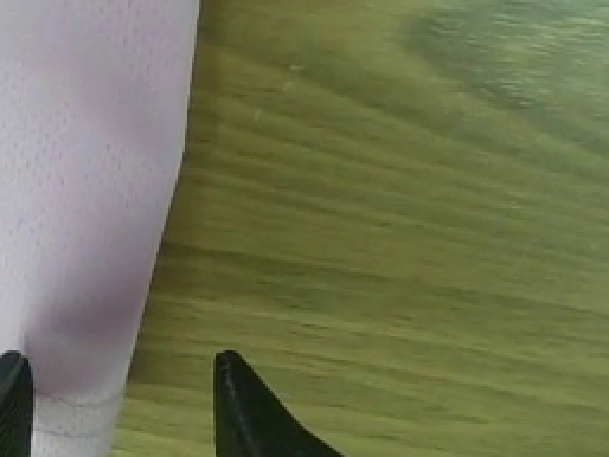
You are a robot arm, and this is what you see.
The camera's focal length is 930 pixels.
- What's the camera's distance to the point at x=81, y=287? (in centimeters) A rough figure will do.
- Approximately 14 centimeters.
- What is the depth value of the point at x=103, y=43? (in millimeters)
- Approximately 121 millimeters.
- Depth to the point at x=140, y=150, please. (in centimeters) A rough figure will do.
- Approximately 13 centimeters.
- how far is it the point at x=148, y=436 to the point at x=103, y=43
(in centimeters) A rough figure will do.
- Approximately 9 centimeters.
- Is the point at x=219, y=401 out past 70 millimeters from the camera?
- Yes.
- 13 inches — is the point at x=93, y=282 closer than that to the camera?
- Yes.
